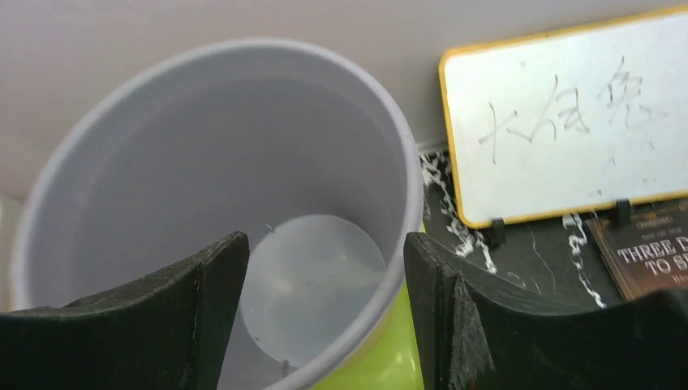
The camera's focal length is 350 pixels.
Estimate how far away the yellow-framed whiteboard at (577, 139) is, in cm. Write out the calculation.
True span ≈ 21.3 cm
Opposite edges: (560, 30), (588, 211)
Span in pixels = sqrt((588 - 560)^2 + (211 - 30)^2) = 183 px
Depth = focal length * true span / span in pixels = 350 * 21.3 / 183 = 40.7 cm
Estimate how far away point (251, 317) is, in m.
0.42
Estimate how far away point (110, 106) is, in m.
0.25
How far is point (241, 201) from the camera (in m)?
0.36
